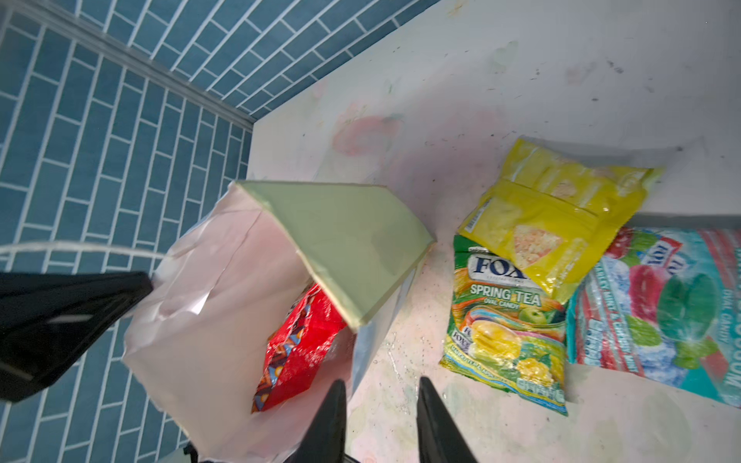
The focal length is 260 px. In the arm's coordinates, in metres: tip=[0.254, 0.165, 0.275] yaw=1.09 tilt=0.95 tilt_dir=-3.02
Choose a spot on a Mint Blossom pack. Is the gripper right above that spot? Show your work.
Mint Blossom pack: pixel (661, 313)
Where the gripper would land: (512, 343)
Gap right in the image ≈ 0.115 m
Gap up in the image ≈ 0.027 m
Image right, in the arm's axes = (cos(yaw), sin(yaw)) = (cos(1.09), sin(1.09)) = (0.462, 0.887)
Image up, in the arm's axes = (-sin(yaw), cos(yaw)) = (-0.887, 0.462)
Move = gap right · image right + gap up · image up = 0.115 · (0.462, 0.887) + 0.027 · (-0.887, 0.462) = (0.029, 0.114) m
New position = tip + move = (0.254, 0.165) + (0.029, 0.114) = (0.283, 0.279) m
Distance to move = √(0.029² + 0.114²) = 0.118 m
Lined up (within 0.02 m)? 0.118 ≥ 0.02, so no
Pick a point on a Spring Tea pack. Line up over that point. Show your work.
Spring Tea pack: pixel (510, 320)
Where the gripper would land: (512, 343)
Gap right in the image ≈ 0.001 m
Gap up in the image ≈ 0.022 m
Image right, in the arm's axes = (cos(yaw), sin(yaw)) = (cos(1.09), sin(1.09)) = (0.462, 0.887)
Image up, in the arm's axes = (-sin(yaw), cos(yaw)) = (-0.887, 0.462)
Move = gap right · image right + gap up · image up = 0.001 · (0.462, 0.887) + 0.022 · (-0.887, 0.462) = (-0.019, 0.011) m
New position = tip + move = (0.254, 0.165) + (-0.019, 0.011) = (0.235, 0.176) m
Distance to move = √((-0.019)² + 0.011²) = 0.022 m
Lined up to begin with (within 0.02 m)? 0.022 ≥ 0.02, so no
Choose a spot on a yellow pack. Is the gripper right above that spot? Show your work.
Yellow pack: pixel (553, 208)
Where the gripper would land: (512, 343)
Gap right in the image ≈ 0.057 m
Gap up in the image ≈ 0.121 m
Image right, in the arm's axes = (cos(yaw), sin(yaw)) = (cos(1.09), sin(1.09)) = (0.462, 0.887)
Image up, in the arm's axes = (-sin(yaw), cos(yaw)) = (-0.887, 0.462)
Move = gap right · image right + gap up · image up = 0.057 · (0.462, 0.887) + 0.121 · (-0.887, 0.462) = (-0.081, 0.106) m
New position = tip + move = (0.254, 0.165) + (-0.081, 0.106) = (0.173, 0.271) m
Distance to move = √((-0.081)² + 0.106²) = 0.133 m
Lined up (within 0.02 m)? 0.133 ≥ 0.02, so no
